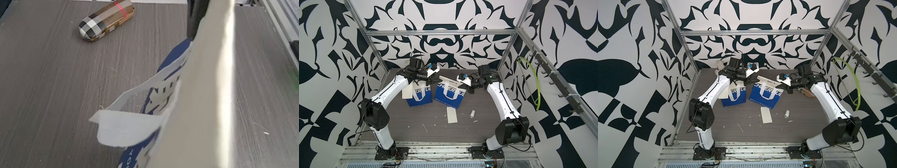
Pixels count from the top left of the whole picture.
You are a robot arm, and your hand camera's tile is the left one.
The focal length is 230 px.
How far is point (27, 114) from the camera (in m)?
0.44
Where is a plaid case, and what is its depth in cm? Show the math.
Pixel: (106, 23)
Edges: (100, 9), (113, 30)
Size in pixels = √((113 - 100)² + (30 - 9)²) = 25 px
Real size ≈ 5.9 cm
Depth = focal length · real size / size in pixels = 230 · 5.9 / 25 = 54.3 cm
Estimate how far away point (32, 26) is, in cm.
61.2
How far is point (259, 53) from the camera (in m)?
0.53
